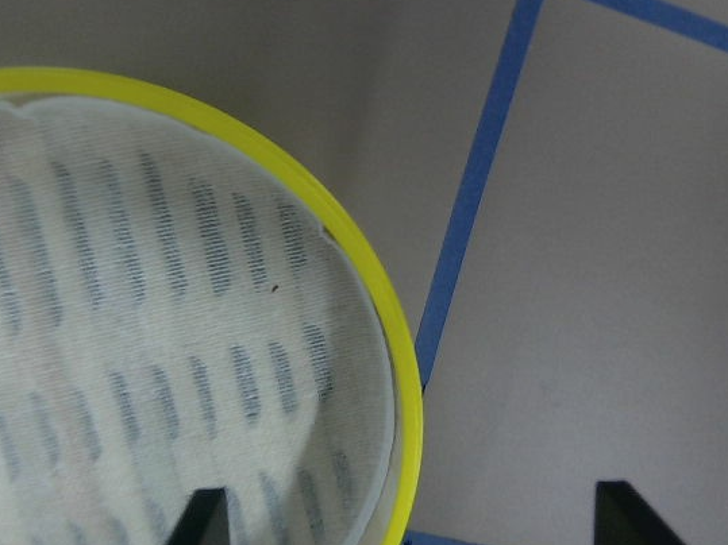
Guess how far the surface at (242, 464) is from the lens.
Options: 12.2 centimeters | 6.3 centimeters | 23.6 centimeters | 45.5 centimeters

23.6 centimeters

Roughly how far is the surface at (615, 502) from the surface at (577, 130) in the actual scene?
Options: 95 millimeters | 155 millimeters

155 millimeters

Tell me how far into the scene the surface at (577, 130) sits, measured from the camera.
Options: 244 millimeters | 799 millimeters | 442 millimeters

244 millimeters

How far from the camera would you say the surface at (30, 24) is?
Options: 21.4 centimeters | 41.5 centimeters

21.4 centimeters

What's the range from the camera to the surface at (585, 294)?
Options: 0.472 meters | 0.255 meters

0.255 meters

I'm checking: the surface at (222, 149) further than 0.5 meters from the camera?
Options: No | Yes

No

